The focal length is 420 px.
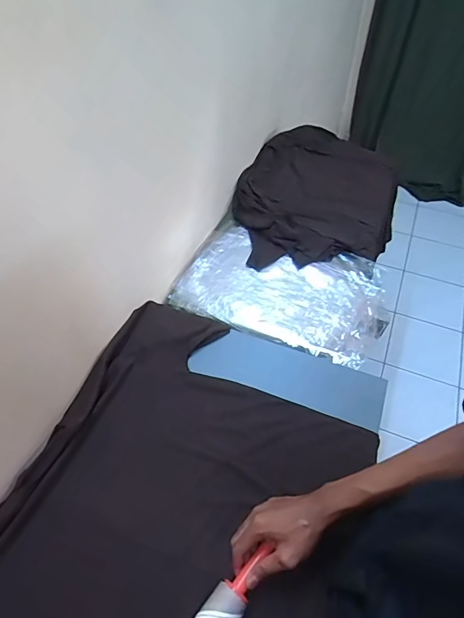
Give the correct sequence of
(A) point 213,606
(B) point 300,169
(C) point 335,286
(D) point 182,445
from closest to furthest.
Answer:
1. (A) point 213,606
2. (D) point 182,445
3. (C) point 335,286
4. (B) point 300,169

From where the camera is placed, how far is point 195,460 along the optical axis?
0.677m

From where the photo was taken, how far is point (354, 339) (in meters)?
0.878

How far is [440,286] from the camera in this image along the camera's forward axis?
216.3 cm

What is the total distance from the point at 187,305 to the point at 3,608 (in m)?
0.571

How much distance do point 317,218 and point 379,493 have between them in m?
0.732

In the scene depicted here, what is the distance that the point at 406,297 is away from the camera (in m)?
2.085

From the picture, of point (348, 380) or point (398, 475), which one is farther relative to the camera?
point (348, 380)

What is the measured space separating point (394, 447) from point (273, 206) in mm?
1021

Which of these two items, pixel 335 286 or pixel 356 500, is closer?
pixel 356 500

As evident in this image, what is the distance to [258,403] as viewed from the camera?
0.735 m

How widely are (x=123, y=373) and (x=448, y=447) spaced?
517mm

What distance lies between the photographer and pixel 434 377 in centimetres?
172.0

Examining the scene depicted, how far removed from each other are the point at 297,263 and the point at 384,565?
0.708 metres

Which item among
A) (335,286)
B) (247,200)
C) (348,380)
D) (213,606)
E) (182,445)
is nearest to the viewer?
(213,606)

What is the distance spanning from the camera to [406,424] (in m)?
1.739

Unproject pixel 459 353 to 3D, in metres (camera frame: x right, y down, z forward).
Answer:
(0.991, 0.191, 1.848)

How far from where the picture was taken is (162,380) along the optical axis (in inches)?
29.70

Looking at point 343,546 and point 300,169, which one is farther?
point 300,169

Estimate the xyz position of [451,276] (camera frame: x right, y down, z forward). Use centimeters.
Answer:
(115.9, -17.4, 222.4)

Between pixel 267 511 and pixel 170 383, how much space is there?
27.7 centimetres

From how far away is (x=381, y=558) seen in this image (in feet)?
1.380

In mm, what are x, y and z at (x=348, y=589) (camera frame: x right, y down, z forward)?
(125, 302, 467)
